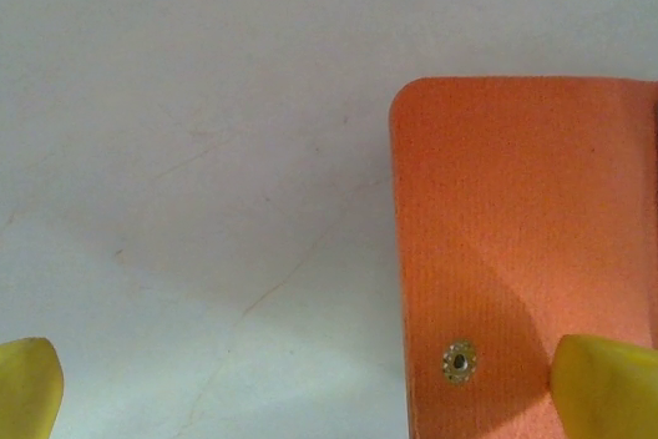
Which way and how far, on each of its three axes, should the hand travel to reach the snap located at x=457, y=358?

Right by 2.8 cm, up by 0.3 cm and back by 0.2 cm.

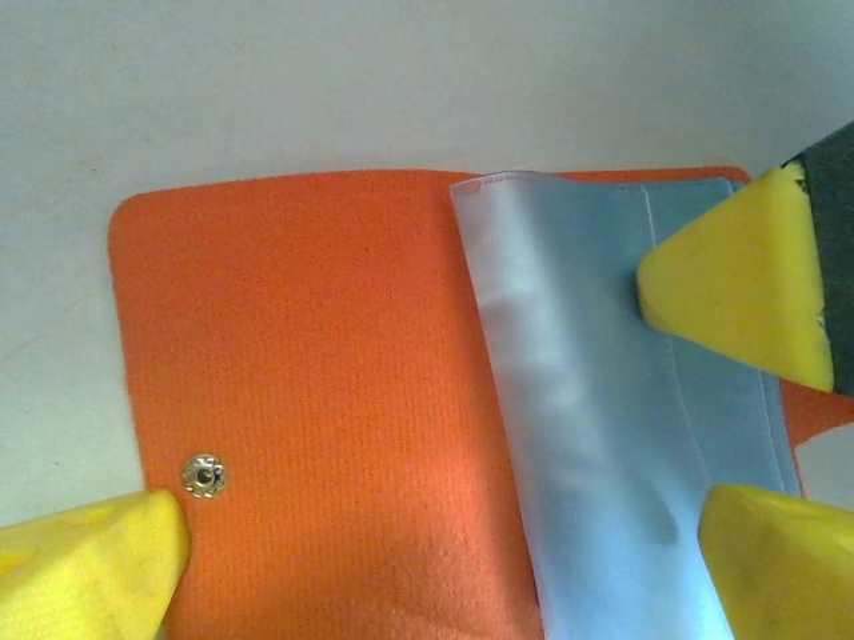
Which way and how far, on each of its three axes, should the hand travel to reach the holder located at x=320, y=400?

Left by 2.2 cm, up by 1.4 cm and forward by 1.5 cm.

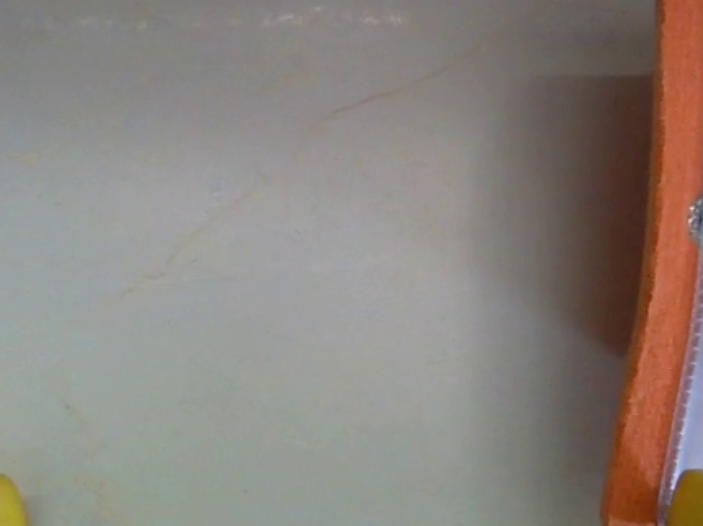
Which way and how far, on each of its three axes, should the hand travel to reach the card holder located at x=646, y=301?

Right by 4.4 cm, up by 2.7 cm and forward by 1.2 cm.

